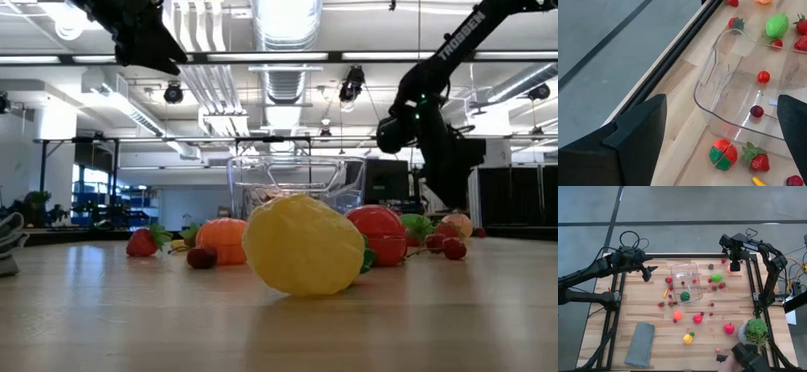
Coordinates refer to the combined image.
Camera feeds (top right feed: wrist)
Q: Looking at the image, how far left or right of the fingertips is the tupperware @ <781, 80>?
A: 0.149 m right
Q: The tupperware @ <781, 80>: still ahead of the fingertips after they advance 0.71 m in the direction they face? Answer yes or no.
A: No
